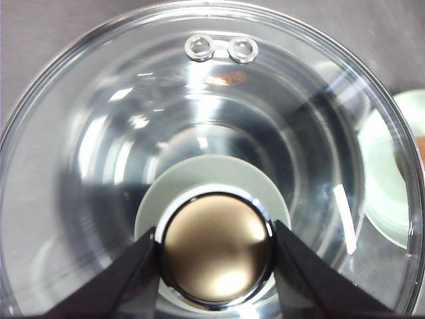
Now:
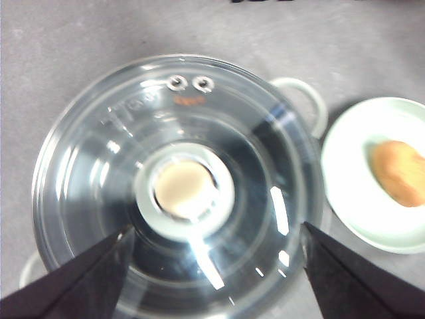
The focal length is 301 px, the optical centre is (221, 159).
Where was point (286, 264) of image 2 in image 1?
hidden
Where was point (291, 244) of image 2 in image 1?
[323, 241]
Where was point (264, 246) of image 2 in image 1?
hidden
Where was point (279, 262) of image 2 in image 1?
hidden
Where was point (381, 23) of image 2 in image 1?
[423, 10]
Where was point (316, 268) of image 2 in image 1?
on the gripper
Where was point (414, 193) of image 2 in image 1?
out of view
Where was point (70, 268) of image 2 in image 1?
on the gripper
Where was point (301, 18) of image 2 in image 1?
out of view
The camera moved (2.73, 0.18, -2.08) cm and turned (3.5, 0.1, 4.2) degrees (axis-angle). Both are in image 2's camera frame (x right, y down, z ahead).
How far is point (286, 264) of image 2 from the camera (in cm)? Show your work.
In image 1: hidden, so can't triangulate
Estimated depth ≈ 26.4 cm
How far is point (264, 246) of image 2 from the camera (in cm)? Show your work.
In image 1: hidden, so can't triangulate
Estimated depth ≈ 32.6 cm
